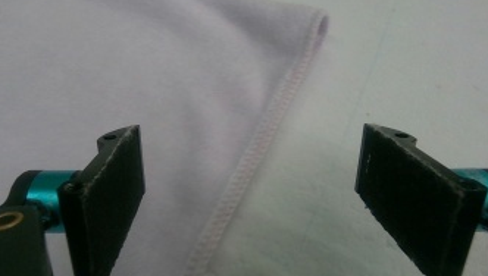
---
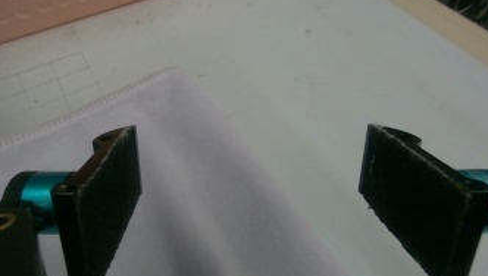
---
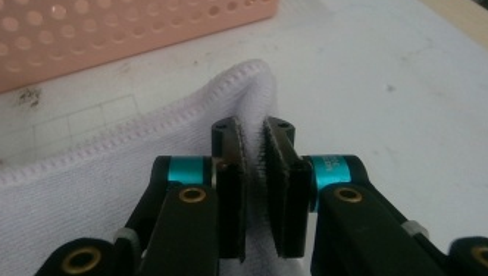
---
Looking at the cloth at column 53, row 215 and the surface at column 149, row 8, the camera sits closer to the cloth at column 53, row 215.
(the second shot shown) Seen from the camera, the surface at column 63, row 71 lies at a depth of 22.8cm.
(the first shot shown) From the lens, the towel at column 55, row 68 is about 16.5cm away.
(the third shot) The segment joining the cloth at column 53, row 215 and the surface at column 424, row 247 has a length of 14.5cm.
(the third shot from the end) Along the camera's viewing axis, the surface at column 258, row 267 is 11.3cm out.
